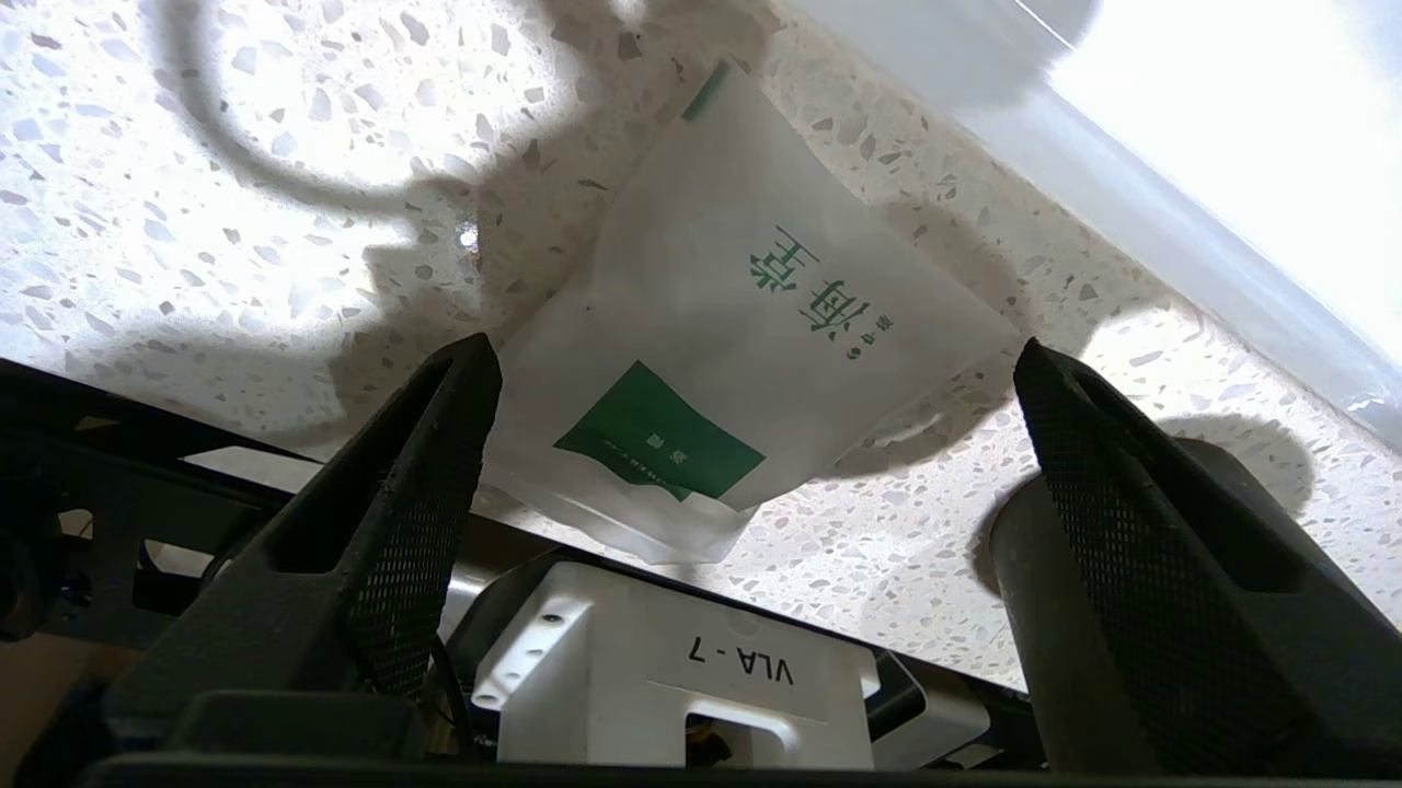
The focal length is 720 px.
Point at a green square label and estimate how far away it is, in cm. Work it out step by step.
Location: (662, 437)
Edges: (595, 402), (719, 497)
Size in the image = sqrt((719 - 595)^2 + (497 - 402)^2) = 156 px
Real size: about 3.1 cm
Depth = focal length * real size / size in the image = 720 * 3.1 / 156 = 14.3 cm
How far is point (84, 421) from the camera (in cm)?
26.7
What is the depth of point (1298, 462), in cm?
16.8
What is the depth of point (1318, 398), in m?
0.157
